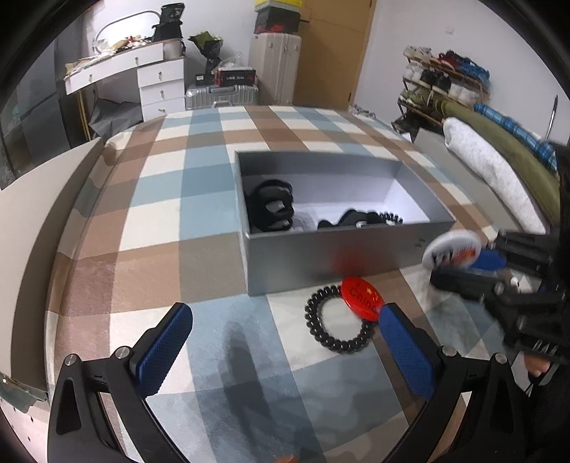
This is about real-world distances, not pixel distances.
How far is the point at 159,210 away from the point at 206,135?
0.199 m

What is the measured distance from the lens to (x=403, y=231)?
0.140m

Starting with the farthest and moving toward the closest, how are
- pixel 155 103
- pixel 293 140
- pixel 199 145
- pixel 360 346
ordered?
1. pixel 155 103
2. pixel 293 140
3. pixel 199 145
4. pixel 360 346

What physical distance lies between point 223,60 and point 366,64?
1470 millimetres

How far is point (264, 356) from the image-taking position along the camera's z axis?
0.422 feet

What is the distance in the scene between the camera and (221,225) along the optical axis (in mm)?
197

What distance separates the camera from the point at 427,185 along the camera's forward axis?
0.325 m

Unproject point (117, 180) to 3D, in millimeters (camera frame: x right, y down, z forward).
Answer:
(-230, -87, 228)

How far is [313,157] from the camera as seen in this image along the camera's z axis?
0.187 m

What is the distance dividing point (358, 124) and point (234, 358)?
0.562 m

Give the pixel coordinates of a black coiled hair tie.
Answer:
(338,321)

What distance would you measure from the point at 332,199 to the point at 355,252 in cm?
10.2

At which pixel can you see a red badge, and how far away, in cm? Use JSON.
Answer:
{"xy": [362, 294], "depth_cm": 15.5}

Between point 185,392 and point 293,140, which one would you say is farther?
point 293,140

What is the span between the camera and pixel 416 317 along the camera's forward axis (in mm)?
158

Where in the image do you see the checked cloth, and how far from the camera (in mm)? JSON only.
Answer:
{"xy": [150, 199], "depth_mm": 209}

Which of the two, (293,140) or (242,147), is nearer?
(242,147)

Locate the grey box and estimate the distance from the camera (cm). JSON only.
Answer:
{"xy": [321, 260], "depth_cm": 14.2}

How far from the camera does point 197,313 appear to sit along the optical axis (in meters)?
0.141

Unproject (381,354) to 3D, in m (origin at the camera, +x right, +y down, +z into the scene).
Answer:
(0.071, 0.082, 0.135)

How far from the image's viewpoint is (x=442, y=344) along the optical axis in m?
0.140
